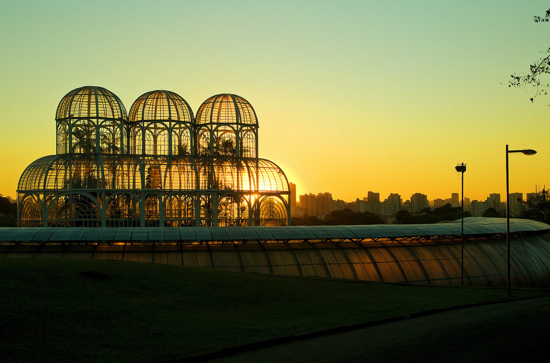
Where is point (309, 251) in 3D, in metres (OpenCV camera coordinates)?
(2.84, 5.77, 48.25)

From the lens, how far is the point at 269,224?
65.1 m

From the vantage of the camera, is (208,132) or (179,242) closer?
(179,242)

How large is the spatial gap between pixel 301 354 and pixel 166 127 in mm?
51843

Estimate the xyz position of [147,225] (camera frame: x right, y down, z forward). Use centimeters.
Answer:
(-1306, 451, 6022)

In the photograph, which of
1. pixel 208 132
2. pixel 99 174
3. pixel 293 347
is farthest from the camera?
pixel 208 132

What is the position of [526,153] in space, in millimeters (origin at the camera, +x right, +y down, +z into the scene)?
(15016, -1667, 35094)

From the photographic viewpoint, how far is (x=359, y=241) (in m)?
51.5

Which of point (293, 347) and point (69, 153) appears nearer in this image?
point (293, 347)

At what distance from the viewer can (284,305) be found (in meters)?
27.2

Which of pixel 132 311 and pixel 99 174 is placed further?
pixel 99 174

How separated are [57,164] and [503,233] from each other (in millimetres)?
45929

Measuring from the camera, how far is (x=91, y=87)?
65750 mm

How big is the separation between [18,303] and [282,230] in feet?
99.8

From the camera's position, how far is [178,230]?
1829 inches

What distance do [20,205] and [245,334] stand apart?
45.9 metres

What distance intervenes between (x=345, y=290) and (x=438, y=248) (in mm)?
23802

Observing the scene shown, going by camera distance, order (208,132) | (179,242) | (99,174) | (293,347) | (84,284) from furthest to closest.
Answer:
(208,132)
(99,174)
(179,242)
(84,284)
(293,347)

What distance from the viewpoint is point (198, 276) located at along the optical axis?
30547mm

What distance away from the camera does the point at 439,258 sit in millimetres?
52594

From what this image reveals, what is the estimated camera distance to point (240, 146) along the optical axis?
229ft

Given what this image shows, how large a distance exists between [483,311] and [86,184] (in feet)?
138

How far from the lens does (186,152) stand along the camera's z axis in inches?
2697
